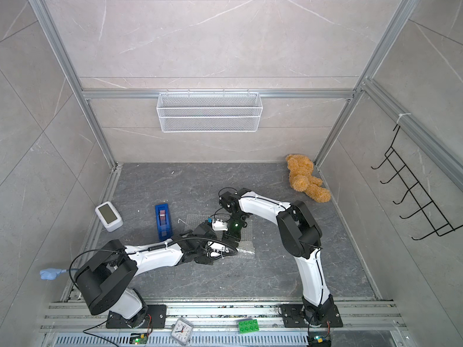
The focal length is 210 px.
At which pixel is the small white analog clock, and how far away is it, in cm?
(182, 330), 70.8 cm
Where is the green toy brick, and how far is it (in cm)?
(250, 326), 70.1 cm
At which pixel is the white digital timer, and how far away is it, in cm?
(109, 215), 96.6 cm
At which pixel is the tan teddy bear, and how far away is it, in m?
(298, 175), 0.967 m
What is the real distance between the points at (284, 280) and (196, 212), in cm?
46.7
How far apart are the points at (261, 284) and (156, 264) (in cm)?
47.7
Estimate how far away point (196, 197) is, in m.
1.083
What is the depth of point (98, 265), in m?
0.458
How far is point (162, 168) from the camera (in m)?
1.218
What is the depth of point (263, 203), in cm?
65.7
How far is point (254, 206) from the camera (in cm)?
67.3
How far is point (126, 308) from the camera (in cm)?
58.2
